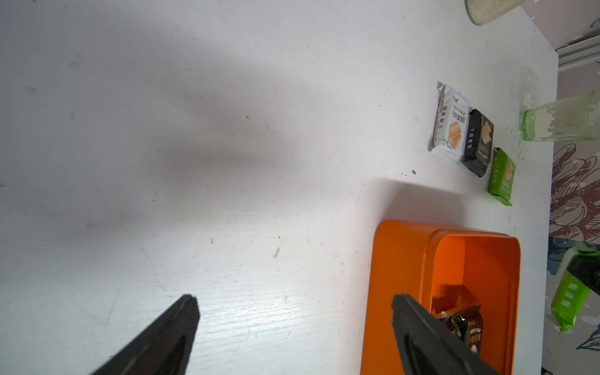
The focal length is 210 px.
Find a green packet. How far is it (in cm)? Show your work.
Pixel: (503, 171)
Edges: (499, 201), (504, 152)
Apparent size = sqrt((504 - 499)**2 + (201 - 152)**2) = 49 px
True size ~ 7.4 cm
Distance = focal length * true size / apparent size = 210 * 7.4 / 49 = 31.7 cm
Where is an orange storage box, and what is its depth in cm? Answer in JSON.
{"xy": [432, 262], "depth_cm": 16.8}
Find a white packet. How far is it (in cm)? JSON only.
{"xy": [453, 107], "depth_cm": 26.0}
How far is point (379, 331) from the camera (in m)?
0.200
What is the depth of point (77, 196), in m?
0.115
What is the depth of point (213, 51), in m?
0.146
